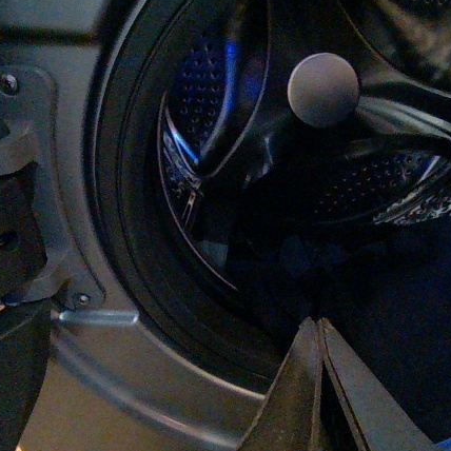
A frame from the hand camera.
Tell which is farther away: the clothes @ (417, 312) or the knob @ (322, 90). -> the knob
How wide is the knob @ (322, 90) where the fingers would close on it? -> around 0.11 m
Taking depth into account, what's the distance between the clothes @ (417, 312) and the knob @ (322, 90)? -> around 0.43 m
